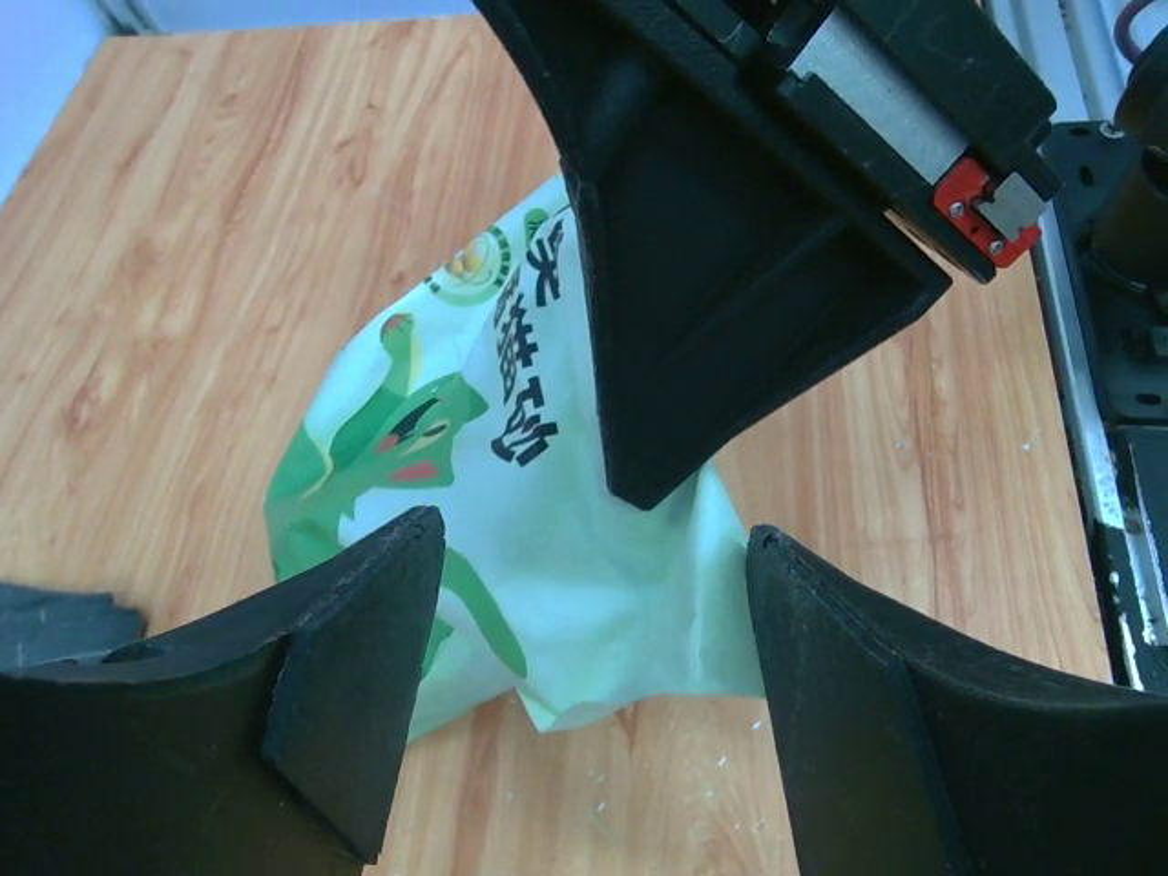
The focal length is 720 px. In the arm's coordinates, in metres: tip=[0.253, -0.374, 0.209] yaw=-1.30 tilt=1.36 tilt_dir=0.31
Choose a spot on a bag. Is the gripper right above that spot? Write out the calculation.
Bag: at (590, 603)
Going straight down, the gripper lands at: (621, 591)
Error right in the picture ~ -0.010 m
Error up in the picture ~ -0.001 m
Picture right, in the arm's axes = (cos(yaw), sin(yaw)) = (cos(-1.30), sin(-1.30)) = (0.267, -0.964)
Picture up, in the arm's axes = (-sin(yaw), cos(yaw)) = (0.964, 0.267)
Move = error right * picture right + error up * picture up = -0.010 * (0.267, -0.964) + (-0.001) * (0.964, 0.267) = (-0.004, 0.009) m
New position = tip + move = (0.253, -0.374) + (-0.004, 0.009) = (0.249, -0.365) m
Distance to move = sqrt((-0.004)**2 + 0.009**2) = 0.010 m
Lined up (within 0.02 m)? 0.010 < 0.02, so yes
